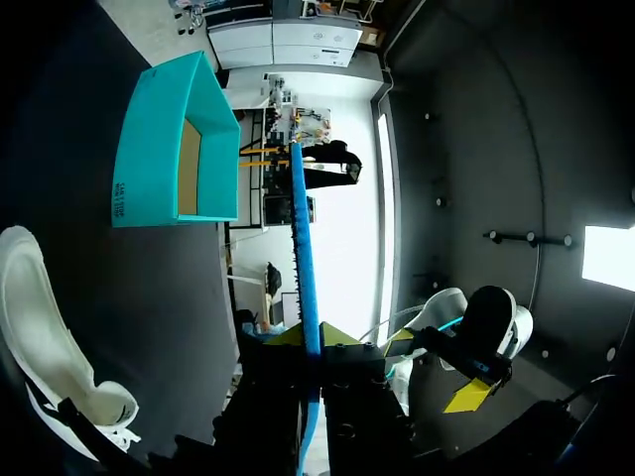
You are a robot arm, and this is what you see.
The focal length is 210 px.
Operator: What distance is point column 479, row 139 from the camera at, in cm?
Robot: 173.7 cm.
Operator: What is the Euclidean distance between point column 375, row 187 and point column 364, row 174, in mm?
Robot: 286 mm.
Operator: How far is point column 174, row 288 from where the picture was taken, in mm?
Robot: 415 mm.
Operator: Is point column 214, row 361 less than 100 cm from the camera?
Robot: Yes.
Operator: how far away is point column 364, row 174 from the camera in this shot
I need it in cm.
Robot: 317.2 cm.
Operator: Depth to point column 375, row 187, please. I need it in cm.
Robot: 321.8 cm.
